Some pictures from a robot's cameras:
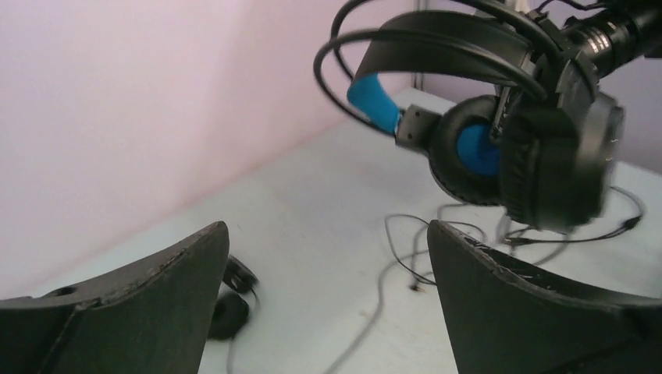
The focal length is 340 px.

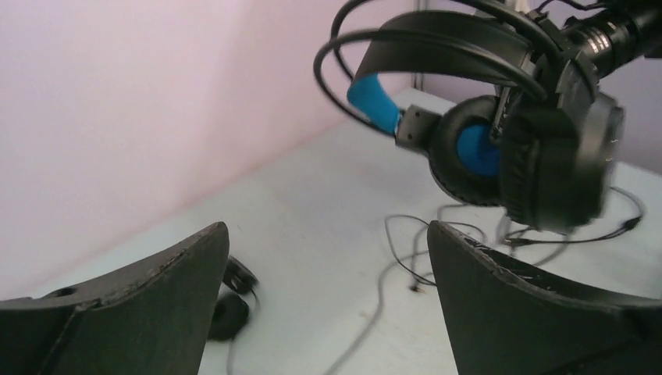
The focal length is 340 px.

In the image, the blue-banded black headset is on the right.
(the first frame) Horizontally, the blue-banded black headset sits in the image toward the right.
